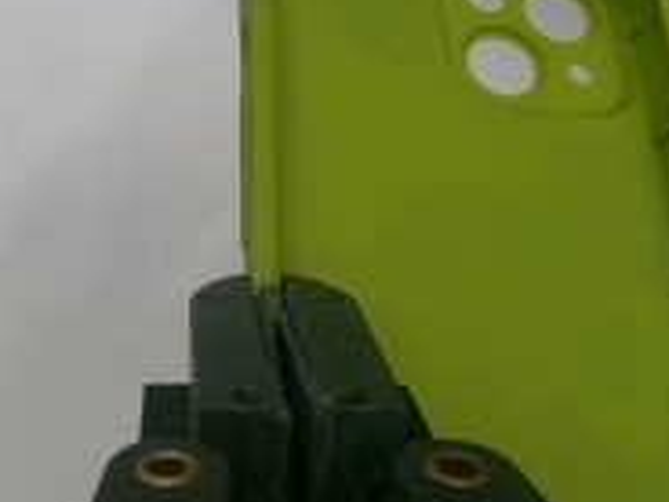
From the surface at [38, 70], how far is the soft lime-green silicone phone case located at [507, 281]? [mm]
194 millimetres.
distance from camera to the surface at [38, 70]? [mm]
251 millimetres.
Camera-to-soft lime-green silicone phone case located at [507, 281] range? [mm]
114 millimetres.
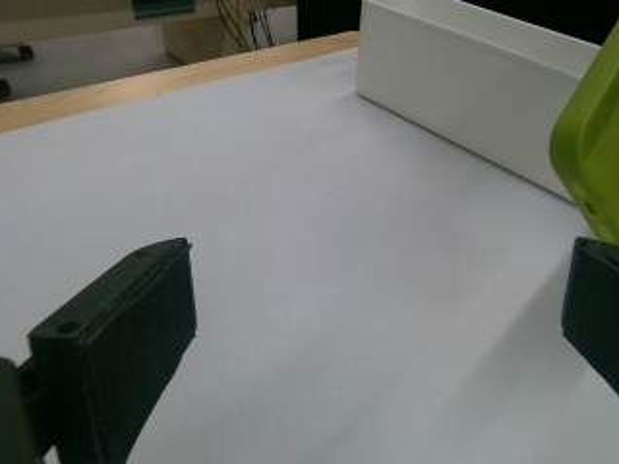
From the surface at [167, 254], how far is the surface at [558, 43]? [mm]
405 millimetres.
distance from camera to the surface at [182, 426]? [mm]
182 millimetres.
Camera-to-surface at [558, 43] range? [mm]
355 millimetres.
